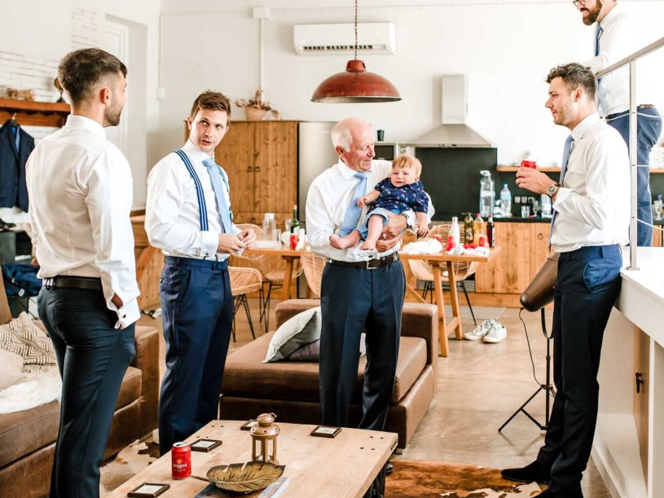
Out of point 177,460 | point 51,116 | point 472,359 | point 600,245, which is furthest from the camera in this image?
point 51,116

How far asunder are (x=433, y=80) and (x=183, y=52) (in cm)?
343

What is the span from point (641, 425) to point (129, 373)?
257 centimetres

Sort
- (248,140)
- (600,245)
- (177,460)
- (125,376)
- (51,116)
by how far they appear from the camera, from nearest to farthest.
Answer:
(177,460) < (600,245) < (125,376) < (51,116) < (248,140)

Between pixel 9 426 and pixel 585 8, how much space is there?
3.63 meters

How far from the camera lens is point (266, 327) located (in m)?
7.07

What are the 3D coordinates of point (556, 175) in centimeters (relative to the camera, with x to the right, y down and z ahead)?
(273, -89, 941)

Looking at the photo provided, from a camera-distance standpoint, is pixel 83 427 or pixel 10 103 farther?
pixel 10 103

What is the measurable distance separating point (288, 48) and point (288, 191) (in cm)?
196

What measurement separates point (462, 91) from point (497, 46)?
2.34 ft

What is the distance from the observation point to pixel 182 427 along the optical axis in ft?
11.5

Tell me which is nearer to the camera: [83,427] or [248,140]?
[83,427]

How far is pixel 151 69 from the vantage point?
410 inches

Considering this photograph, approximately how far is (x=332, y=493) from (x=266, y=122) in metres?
7.68

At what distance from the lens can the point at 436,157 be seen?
9.80m

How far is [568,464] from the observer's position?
3.34 m

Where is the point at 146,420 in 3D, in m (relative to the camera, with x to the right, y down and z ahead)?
(-1.04, 0.97, 4.37)

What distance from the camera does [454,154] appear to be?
974cm

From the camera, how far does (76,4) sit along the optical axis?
28.8 ft

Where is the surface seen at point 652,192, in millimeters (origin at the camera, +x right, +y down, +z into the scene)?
(3728, -655, 8968)

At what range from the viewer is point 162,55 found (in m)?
10.6

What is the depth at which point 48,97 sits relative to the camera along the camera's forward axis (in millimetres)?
8342

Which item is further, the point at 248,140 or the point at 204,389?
the point at 248,140
